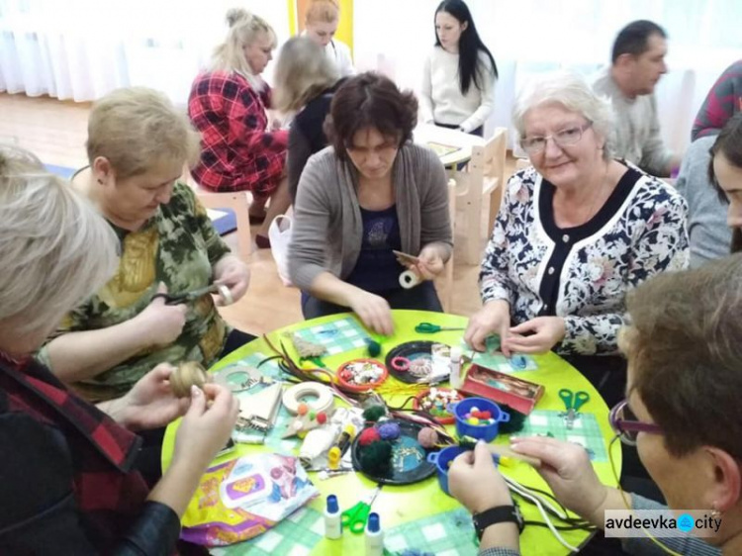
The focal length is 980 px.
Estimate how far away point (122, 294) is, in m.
1.759
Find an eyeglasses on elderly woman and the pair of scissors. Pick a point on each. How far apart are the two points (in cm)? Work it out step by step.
Eyeglasses on elderly woman: pixel (556, 138), depth ≈ 181.9 cm
Pair of scissors: pixel (187, 295), depth ≈ 184.6 cm
Offset in the image plane ≈ 75.0 cm
Depth offset = 184.6 − 181.9 = 2.7 cm
Straight-line distance = √(offset in the image plane² + depth offset²) = √(75.0² + 2.7²) = 75.0 cm
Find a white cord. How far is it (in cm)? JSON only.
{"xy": [540, 509], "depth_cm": 143.0}
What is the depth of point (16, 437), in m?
1.199
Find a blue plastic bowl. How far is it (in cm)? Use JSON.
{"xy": [444, 462], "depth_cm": 148.5}
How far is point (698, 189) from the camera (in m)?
2.226
